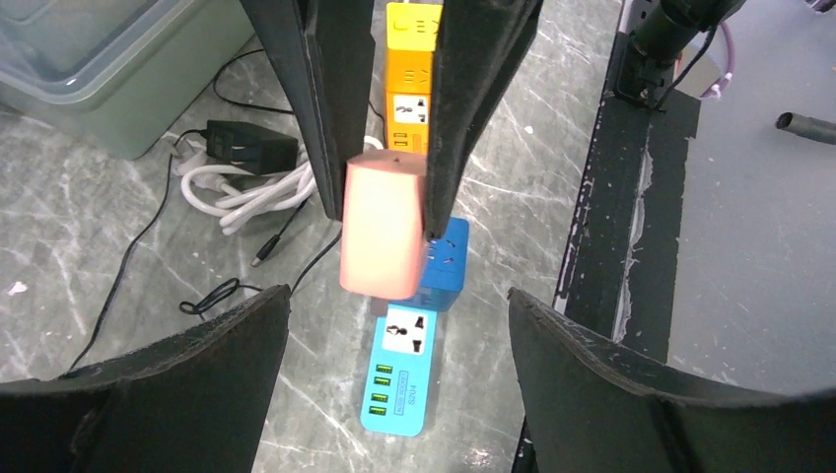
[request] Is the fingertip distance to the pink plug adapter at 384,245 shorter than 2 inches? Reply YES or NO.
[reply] YES
